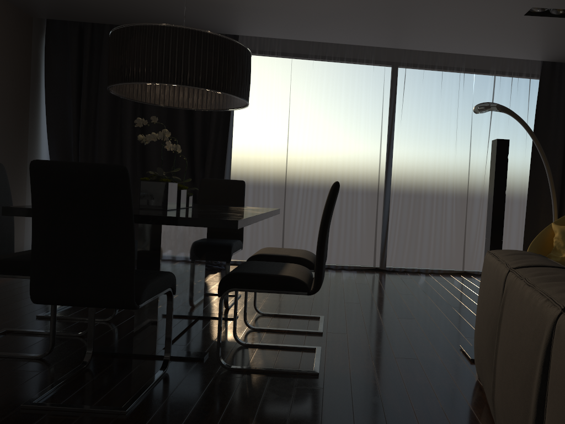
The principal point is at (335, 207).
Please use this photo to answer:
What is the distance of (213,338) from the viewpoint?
288cm

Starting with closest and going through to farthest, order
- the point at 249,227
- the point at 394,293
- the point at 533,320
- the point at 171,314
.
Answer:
the point at 533,320, the point at 171,314, the point at 394,293, the point at 249,227

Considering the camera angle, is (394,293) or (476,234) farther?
(476,234)

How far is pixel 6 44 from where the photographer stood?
14.8 feet

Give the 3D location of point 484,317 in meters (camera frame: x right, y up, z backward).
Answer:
(0.65, -0.48, -2.14)

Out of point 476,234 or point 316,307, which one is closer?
point 316,307

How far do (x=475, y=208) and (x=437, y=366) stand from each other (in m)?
3.55

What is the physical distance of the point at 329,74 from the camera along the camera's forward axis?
5621 mm

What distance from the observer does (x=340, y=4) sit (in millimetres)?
4105

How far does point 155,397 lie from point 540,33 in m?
4.38

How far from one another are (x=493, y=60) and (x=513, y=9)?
1.89 m

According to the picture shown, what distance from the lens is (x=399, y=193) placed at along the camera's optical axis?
577cm

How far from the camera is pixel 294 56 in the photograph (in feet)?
18.4

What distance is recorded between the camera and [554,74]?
220 inches

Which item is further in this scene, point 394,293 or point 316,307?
point 394,293

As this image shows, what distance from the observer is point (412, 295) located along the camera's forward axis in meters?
4.48

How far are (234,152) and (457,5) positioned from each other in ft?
9.44

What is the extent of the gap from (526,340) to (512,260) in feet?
2.35

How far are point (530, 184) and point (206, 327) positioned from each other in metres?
4.05

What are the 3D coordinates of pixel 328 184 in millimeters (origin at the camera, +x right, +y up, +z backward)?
(-92, 264, -5700)

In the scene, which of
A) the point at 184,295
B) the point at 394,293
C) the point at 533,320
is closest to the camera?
the point at 533,320

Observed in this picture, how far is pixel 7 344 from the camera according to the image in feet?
8.47

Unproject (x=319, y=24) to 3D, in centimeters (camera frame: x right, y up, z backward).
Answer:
(-16, 174, -464)
